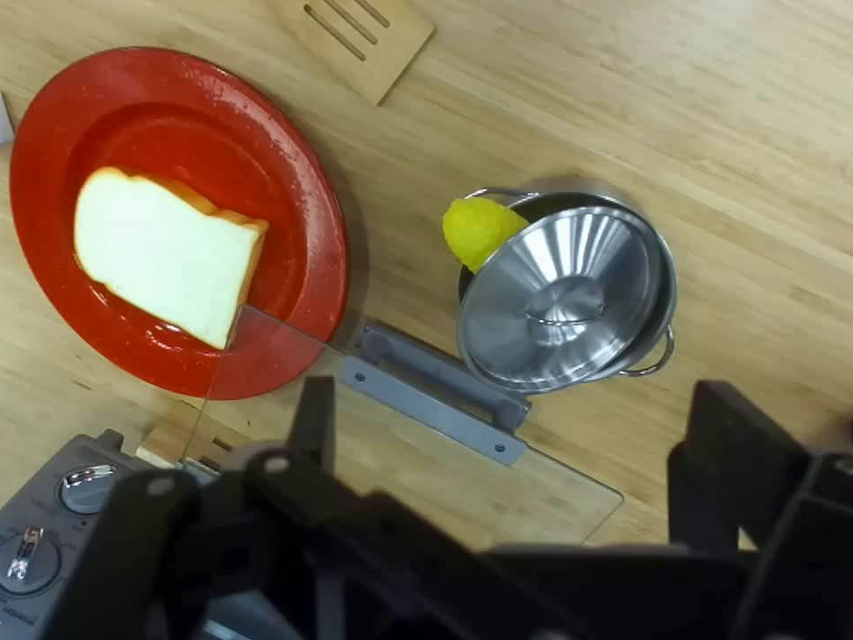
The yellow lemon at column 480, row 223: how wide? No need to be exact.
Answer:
Something like 0.03 meters.
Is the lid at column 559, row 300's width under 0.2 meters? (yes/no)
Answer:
yes
